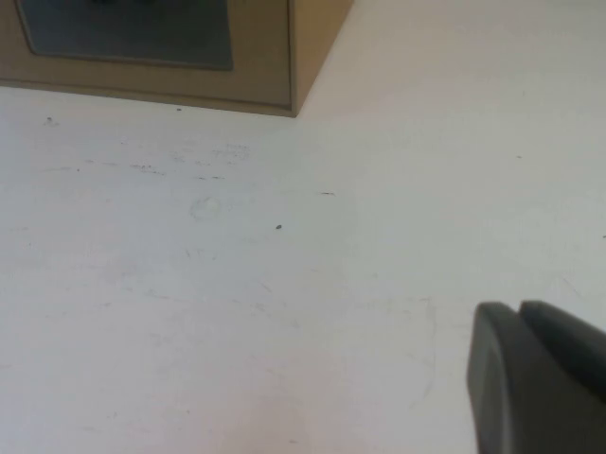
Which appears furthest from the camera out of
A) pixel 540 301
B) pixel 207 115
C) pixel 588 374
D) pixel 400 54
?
pixel 400 54

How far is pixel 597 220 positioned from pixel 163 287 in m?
0.265

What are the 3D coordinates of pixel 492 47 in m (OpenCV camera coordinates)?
(0.192, -0.181, 0.562)

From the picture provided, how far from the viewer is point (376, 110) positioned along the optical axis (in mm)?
473

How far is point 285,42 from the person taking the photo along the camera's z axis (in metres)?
0.425

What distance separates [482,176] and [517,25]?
0.294 meters

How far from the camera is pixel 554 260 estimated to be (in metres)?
0.329

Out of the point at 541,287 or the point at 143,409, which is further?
the point at 541,287

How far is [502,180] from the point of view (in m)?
0.391

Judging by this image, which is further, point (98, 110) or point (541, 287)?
point (98, 110)

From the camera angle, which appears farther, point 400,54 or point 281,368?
point 400,54

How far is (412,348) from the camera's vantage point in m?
0.284

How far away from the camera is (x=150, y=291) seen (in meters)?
0.319

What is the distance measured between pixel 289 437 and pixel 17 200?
0.845 feet

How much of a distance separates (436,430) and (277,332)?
90mm

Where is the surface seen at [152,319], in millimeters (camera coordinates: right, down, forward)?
(-75, 46, 304)

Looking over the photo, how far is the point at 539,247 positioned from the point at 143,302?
0.229 metres

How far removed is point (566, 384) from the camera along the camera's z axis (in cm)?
8.2

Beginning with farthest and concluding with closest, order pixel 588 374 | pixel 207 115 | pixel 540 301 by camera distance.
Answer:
pixel 207 115
pixel 540 301
pixel 588 374

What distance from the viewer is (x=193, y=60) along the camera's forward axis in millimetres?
458

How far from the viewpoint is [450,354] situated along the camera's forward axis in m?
0.281

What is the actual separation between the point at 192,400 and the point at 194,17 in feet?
0.969

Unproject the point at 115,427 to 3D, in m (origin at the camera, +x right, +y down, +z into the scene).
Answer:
(-0.079, 0.086, 0.256)
